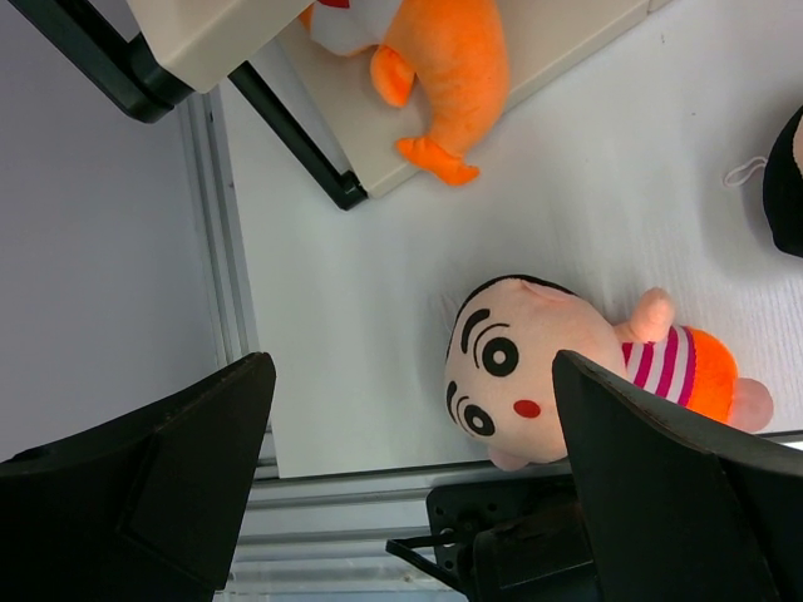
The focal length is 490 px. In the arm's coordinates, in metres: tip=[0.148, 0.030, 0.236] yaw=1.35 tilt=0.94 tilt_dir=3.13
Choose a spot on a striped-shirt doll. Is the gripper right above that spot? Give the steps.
Striped-shirt doll: at (533, 345)
Where the gripper would land: (480, 343)
Offset right in the picture ≈ 0.030 m
Offset up in the picture ≈ 0.000 m
Picture right, in the arm's axes = (cos(yaw), sin(yaw)) = (cos(1.35), sin(1.35)) = (0.219, 0.976)
Picture up, in the arm's axes = (-sin(yaw), cos(yaw)) = (-0.976, 0.219)
Move = offset right × picture right + offset up × picture up = 0.030 × (0.219, 0.976) + 0.000 × (-0.976, 0.219) = (0.007, 0.029) m
Goal = tip + move = (0.148, 0.030) + (0.007, 0.029) = (0.155, 0.059) m
Length of the move = √(0.007² + 0.029²) = 0.030 m
Lined up (within 0.02 m)? 0.030 ≥ 0.02, so no
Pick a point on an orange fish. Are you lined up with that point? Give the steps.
Orange fish: at (446, 64)
Where the gripper would land: (480, 343)
Offset right in the picture ≈ -0.020 m
Offset up in the picture ≈ 0.170 m
Picture right, in the arm's axes = (cos(yaw), sin(yaw)) = (cos(1.35), sin(1.35)) = (0.219, 0.976)
Picture up, in the arm's axes = (-sin(yaw), cos(yaw)) = (-0.976, 0.219)
Move = offset right × picture right + offset up × picture up = -0.020 × (0.219, 0.976) + 0.170 × (-0.976, 0.219) = (-0.170, 0.018) m
Goal = tip + move = (0.148, 0.030) + (-0.170, 0.018) = (-0.022, 0.048) m
Length of the move = √((-0.170)² + 0.018²) = 0.171 m
Lined up (within 0.02 m)? 0.171 ≥ 0.02, so no
